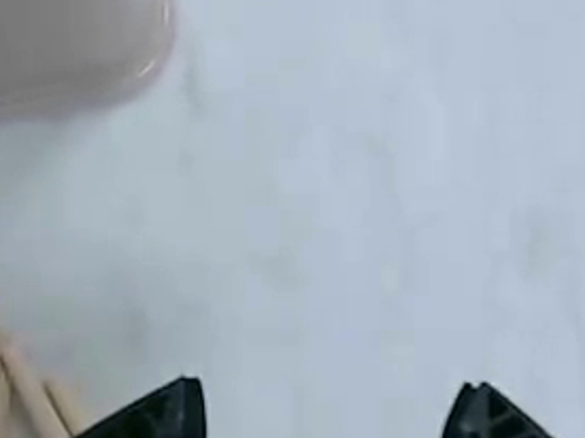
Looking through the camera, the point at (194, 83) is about 21.5 cm away.
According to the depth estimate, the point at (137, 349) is 20.2 cm from the camera.
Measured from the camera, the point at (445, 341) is 20.3 cm away.
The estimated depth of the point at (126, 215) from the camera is 20.8 cm.
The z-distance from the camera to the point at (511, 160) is 21.2 cm.
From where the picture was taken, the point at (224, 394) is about 20.0 cm away.
